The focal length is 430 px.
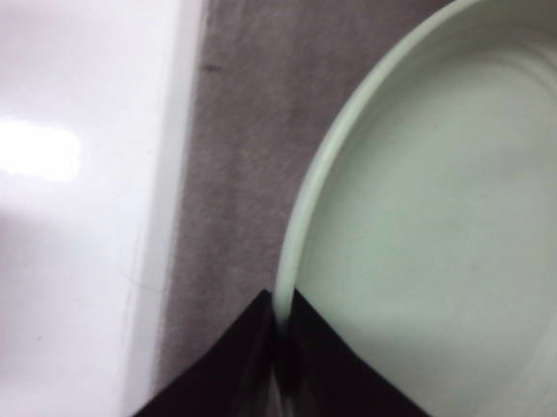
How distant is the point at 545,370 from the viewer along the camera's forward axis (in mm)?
188

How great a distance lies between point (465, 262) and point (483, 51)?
0.078m

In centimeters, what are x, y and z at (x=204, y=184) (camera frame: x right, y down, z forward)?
(-4.2, -1.3, 24.1)

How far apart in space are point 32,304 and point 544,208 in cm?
23.8

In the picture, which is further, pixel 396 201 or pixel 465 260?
pixel 465 260

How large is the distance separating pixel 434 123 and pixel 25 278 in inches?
7.86

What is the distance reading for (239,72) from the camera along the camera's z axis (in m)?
0.253

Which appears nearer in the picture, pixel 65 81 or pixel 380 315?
pixel 380 315

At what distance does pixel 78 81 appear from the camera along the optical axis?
9.07 inches

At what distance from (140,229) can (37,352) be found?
0.247 feet

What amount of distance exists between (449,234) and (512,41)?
0.070 meters

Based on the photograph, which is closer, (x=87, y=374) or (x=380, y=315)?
(x=380, y=315)

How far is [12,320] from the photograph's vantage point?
0.211 m

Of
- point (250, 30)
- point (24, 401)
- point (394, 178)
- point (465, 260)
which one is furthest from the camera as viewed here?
point (250, 30)

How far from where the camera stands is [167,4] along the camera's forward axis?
0.811ft

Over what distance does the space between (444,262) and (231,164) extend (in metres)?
0.129

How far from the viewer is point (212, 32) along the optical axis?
0.252m

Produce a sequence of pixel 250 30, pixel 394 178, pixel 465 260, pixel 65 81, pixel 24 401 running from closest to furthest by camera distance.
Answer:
pixel 394 178 → pixel 465 260 → pixel 24 401 → pixel 65 81 → pixel 250 30

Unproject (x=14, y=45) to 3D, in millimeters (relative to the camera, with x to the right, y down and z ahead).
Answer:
(-138, -85, 225)

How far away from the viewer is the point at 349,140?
0.414 ft

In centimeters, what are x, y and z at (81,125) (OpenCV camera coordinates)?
(-10.4, -4.4, 22.8)

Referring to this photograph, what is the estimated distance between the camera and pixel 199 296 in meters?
0.233

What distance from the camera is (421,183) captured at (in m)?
0.152
